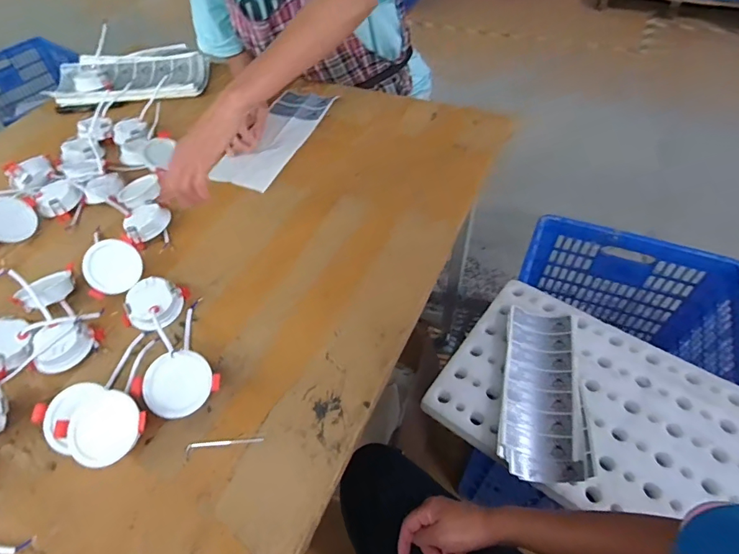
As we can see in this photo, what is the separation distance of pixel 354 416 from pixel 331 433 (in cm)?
3.1

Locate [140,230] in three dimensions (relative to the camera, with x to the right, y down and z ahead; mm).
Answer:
(-341, -69, 649)

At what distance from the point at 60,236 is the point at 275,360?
1.428 ft

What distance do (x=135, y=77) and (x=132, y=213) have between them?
0.465m

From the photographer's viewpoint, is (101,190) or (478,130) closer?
(101,190)

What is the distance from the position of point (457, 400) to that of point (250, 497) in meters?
0.487

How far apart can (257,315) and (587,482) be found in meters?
0.586

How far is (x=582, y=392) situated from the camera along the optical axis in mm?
831

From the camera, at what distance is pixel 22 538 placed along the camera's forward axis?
41.5 cm

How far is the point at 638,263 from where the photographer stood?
1175 mm

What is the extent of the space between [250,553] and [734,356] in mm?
1077

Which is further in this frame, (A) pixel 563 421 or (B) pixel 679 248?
(B) pixel 679 248

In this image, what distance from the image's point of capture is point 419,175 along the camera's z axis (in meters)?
0.723

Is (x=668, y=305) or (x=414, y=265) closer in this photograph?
(x=414, y=265)

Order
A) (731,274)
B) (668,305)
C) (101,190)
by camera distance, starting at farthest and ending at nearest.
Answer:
(668,305), (731,274), (101,190)

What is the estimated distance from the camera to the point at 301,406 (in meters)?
0.498

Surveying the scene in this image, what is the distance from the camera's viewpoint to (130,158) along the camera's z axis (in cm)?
76.8

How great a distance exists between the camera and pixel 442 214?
2.142 feet

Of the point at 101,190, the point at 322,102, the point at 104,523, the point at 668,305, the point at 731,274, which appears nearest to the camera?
the point at 104,523

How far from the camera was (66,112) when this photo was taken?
90.8 centimetres

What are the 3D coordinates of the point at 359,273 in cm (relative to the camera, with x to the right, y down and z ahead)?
(-1.5, -0.5, 60.5)

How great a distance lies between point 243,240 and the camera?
652 mm

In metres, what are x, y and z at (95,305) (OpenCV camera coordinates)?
(-0.369, 0.038, 0.584)
